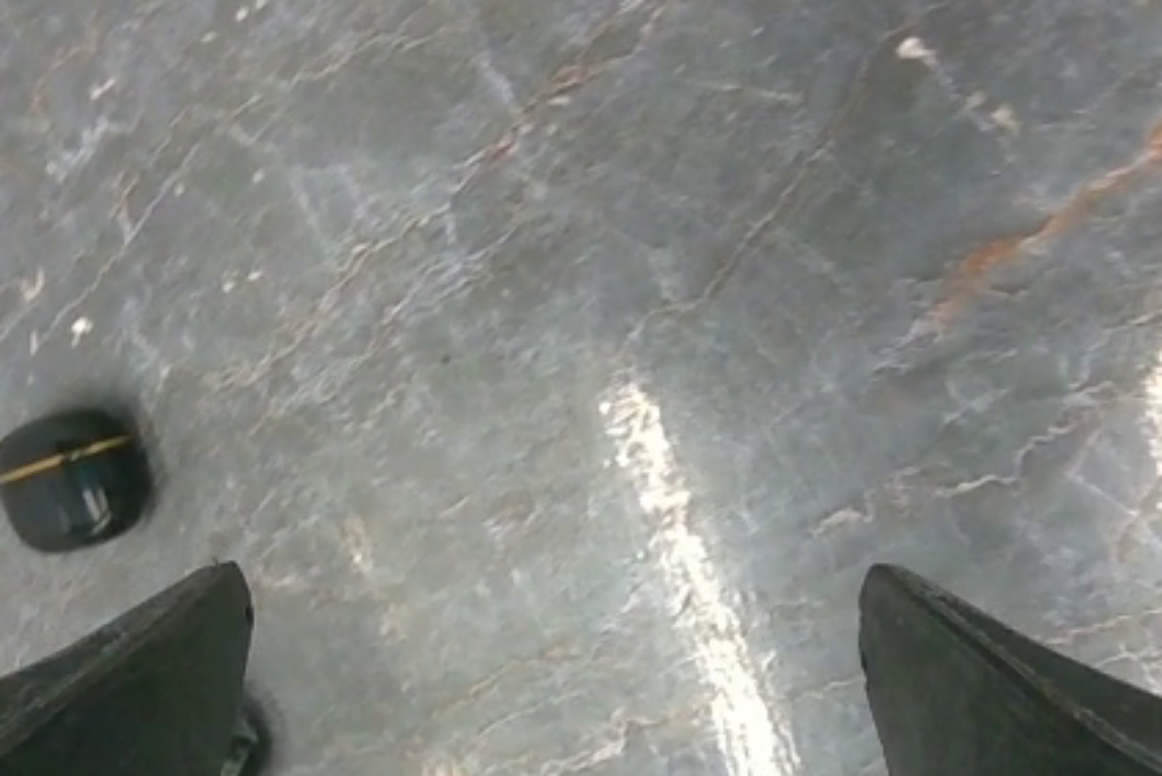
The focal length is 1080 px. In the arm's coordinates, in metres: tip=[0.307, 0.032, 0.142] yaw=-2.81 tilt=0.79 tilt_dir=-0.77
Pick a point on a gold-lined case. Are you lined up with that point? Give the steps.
Gold-lined case: pixel (70, 476)
Where the gripper would land if lowered vertically: (778, 437)
Gap right in the image ≈ -0.216 m
Gap up in the image ≈ -0.022 m
Image right, in the arm's axes = (cos(yaw), sin(yaw)) = (cos(-2.81), sin(-2.81)) = (-0.946, -0.326)
Image up, in the arm's axes = (-sin(yaw), cos(yaw)) = (0.326, -0.946)
Move = gap right × image right + gap up × image up = -0.216 × (-0.946, -0.326) + (-0.022) × (0.326, -0.946) = (0.197, 0.091) m
New position = tip + move = (0.307, 0.032) + (0.197, 0.091) = (0.504, 0.123) m
Length of the move = √(0.197² + 0.091²) = 0.217 m
Lined up (within 0.02 m)? 0.217 ≥ 0.02, so no
